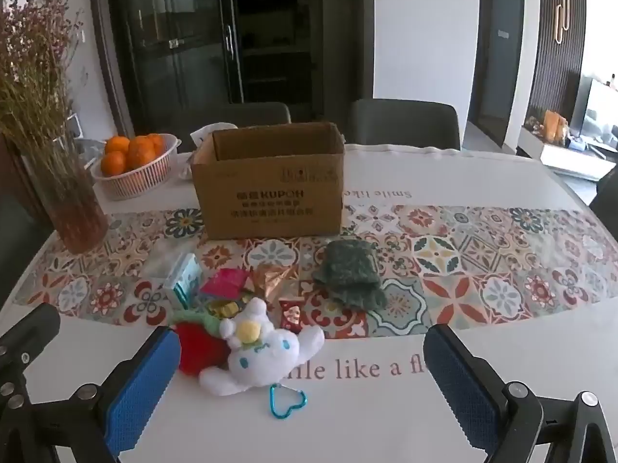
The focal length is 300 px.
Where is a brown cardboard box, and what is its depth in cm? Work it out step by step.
Location: (265, 182)
Opposite edges: (194, 184), (342, 178)
Size in the image = sqrt((342 - 194)^2 + (184 - 178)^2) = 148 px
Real size ≈ 22.7 cm
Depth = focal length * real size / size in the image = 300 * 22.7 / 148 = 46.0 cm
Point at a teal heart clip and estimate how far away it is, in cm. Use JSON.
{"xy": [300, 404], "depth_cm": 30.0}
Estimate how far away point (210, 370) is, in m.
0.305
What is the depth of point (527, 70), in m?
1.825
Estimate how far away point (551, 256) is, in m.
0.437
